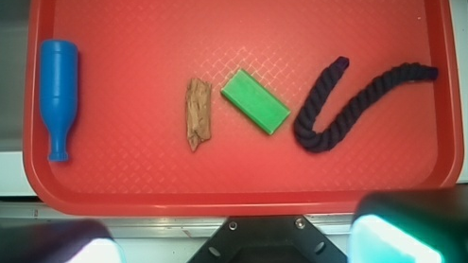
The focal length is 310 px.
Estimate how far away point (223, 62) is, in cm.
29.6
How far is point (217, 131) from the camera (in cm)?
29.1
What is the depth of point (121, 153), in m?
0.287
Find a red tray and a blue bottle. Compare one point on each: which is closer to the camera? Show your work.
Red tray: pixel (142, 30), depth ≈ 29.7 cm
Blue bottle: pixel (59, 94), depth ≈ 26.8 cm
Depths: 26.8 < 29.7
Closer: blue bottle
